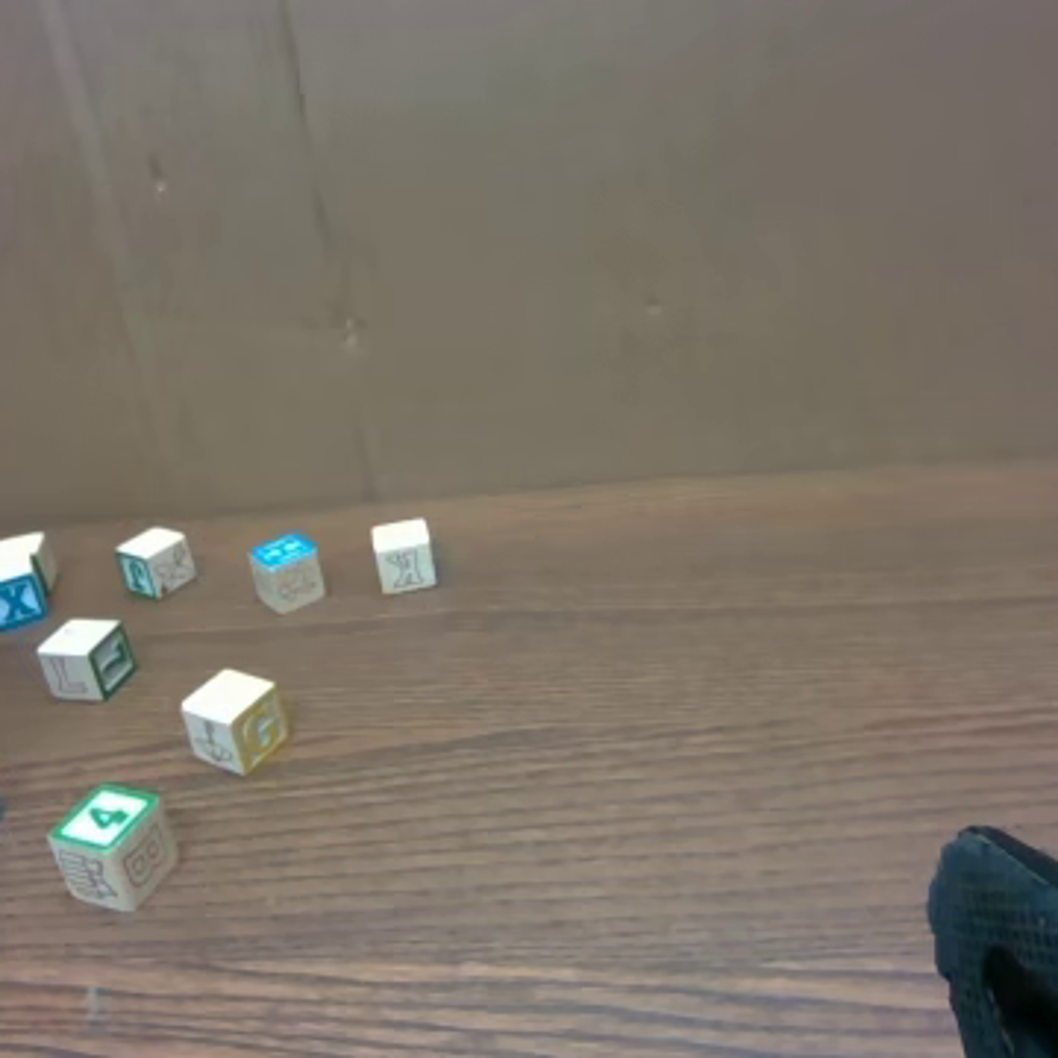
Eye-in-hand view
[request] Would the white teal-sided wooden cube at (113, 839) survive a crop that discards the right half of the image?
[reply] yes
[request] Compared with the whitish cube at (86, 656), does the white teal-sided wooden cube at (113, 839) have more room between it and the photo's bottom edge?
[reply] no
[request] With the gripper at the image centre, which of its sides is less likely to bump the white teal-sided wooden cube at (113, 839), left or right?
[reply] right
